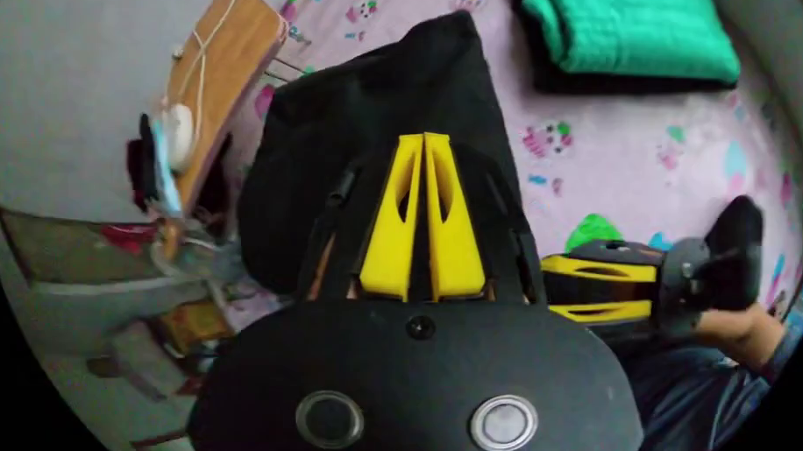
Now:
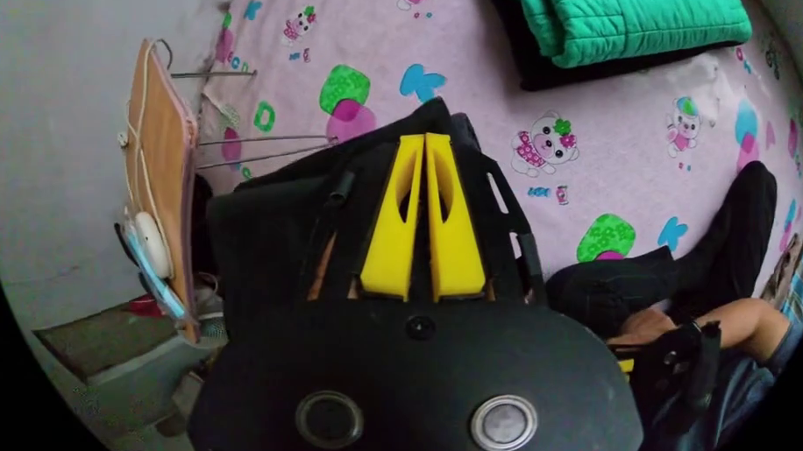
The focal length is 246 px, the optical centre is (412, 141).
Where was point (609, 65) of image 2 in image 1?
[606, 80]
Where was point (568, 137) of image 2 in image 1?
[568, 137]
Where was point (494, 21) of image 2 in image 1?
[521, 39]
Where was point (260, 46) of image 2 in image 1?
[320, 23]
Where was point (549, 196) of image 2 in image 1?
[545, 186]
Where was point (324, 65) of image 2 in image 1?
[375, 47]
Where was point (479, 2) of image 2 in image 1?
[512, 23]
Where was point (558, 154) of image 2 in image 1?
[557, 150]
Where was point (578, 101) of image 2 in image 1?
[580, 109]
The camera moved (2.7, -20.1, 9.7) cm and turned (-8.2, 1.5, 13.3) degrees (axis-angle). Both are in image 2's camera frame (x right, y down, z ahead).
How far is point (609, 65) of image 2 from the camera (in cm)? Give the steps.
Match in image 1: (606, 80)
Lens distortion: too large to triangulate
Depth by eye ≈ 48.0 cm
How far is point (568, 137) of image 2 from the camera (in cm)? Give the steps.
Match in image 1: (568, 137)
Lens distortion: too large to triangulate
Depth by eye ≈ 56.3 cm
